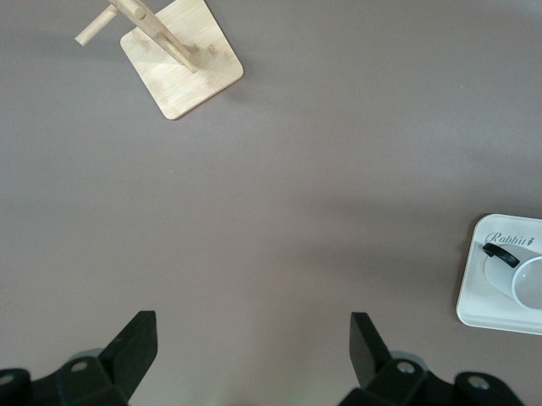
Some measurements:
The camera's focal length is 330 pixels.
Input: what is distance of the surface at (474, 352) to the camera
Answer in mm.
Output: approx. 644 mm
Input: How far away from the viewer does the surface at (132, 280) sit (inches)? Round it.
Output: approx. 25 in
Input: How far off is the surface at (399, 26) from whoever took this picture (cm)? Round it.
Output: approx. 55 cm
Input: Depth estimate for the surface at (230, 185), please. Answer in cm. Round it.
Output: approx. 60 cm
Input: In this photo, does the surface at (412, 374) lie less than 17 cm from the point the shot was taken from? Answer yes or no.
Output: yes
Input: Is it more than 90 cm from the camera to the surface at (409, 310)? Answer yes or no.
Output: no
